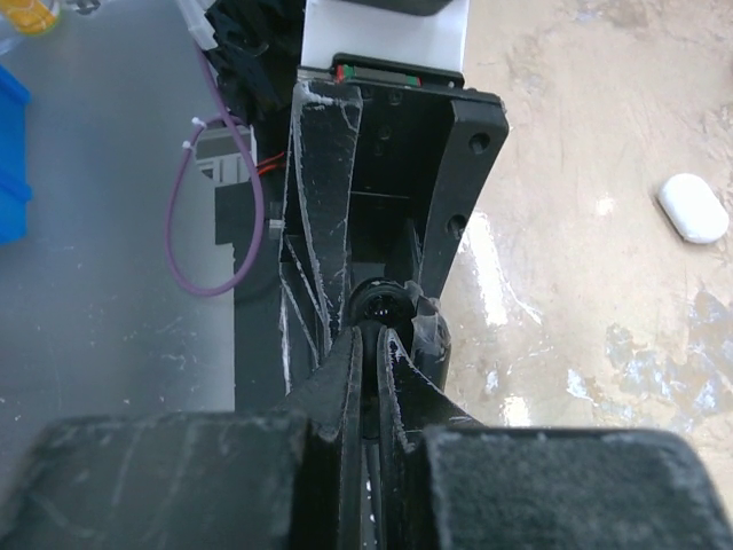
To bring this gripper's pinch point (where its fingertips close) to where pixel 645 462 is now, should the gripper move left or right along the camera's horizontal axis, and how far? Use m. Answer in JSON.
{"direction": "right", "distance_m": 0.021}

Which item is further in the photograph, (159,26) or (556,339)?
(159,26)

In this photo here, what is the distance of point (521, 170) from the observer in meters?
0.443

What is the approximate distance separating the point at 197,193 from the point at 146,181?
63 mm

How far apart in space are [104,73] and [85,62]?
0.036 metres

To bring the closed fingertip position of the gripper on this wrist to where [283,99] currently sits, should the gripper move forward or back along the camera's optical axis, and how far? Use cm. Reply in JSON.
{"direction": "forward", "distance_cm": 13.1}

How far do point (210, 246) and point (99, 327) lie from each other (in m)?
0.129

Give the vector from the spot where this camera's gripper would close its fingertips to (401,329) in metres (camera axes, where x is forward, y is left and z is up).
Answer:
(0.016, -0.011, 0.001)

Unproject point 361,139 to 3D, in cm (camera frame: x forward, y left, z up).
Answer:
(16.6, 0.5, 5.3)

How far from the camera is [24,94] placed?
52.1 centimetres

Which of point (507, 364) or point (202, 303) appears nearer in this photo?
point (507, 364)

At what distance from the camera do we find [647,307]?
1.267 ft

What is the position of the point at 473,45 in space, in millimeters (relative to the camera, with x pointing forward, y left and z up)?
(500, -110, 265)

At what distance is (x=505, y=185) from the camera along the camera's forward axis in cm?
43.9

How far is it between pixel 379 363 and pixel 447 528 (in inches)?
3.08

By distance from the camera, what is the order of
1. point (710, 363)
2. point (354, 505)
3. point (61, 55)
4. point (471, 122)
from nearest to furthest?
1. point (354, 505)
2. point (471, 122)
3. point (710, 363)
4. point (61, 55)

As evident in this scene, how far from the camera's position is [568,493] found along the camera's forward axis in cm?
3.0

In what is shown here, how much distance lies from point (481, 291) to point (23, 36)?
0.650 metres

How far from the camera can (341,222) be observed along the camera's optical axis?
163 mm

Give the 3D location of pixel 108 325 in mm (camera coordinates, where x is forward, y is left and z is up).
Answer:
(426, 255, -42)

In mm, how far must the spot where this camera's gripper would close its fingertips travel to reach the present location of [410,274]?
38

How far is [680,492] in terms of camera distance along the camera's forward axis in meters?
0.030

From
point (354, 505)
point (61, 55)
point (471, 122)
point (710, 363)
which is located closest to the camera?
point (354, 505)

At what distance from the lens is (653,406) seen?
36.0 cm

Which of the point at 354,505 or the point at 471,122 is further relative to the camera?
the point at 471,122

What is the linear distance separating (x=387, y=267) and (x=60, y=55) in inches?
23.25

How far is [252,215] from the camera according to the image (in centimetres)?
44.5
